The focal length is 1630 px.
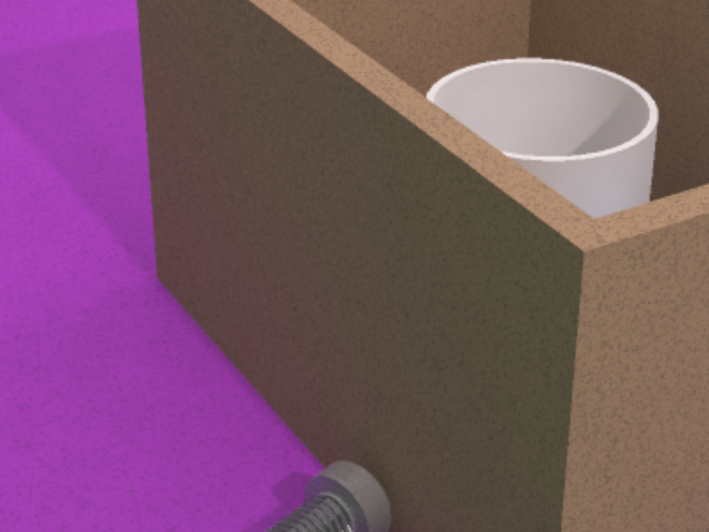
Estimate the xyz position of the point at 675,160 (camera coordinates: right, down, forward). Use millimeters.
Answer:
(136, -44, 685)

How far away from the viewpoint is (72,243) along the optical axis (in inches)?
29.88

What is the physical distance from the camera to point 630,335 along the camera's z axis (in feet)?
1.464

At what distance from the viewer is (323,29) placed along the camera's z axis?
0.545 meters

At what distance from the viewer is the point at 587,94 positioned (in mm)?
659

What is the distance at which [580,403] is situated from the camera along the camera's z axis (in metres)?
0.449

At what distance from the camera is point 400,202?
50.6 centimetres

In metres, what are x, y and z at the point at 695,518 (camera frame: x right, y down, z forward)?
(0.105, 0.078, 0.502)

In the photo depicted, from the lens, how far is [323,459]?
2.022 feet

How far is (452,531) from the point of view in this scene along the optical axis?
53.4 cm

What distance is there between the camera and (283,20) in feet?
1.808

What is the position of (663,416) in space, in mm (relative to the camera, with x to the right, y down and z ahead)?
(89, 43, 470)
